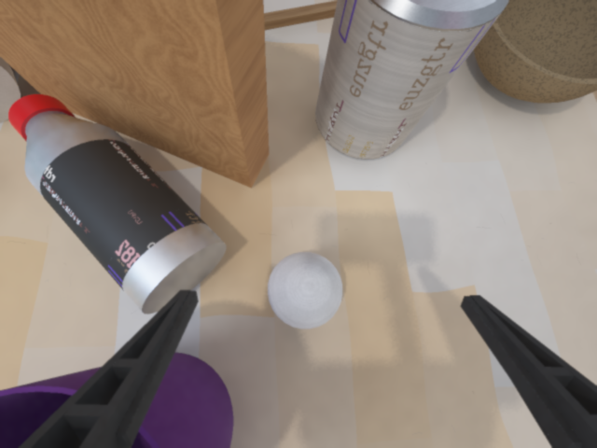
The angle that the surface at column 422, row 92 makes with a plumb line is 0 degrees.
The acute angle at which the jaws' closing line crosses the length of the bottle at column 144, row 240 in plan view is 43 degrees.
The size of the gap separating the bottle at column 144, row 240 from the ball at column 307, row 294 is 3.1 centimeters.
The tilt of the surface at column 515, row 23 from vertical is 44 degrees.
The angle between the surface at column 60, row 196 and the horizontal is 36 degrees.
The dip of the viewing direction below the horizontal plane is 72 degrees.
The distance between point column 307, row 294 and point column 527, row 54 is 30.1 centimeters.
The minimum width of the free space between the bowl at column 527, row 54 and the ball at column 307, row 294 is 19.7 centimeters.
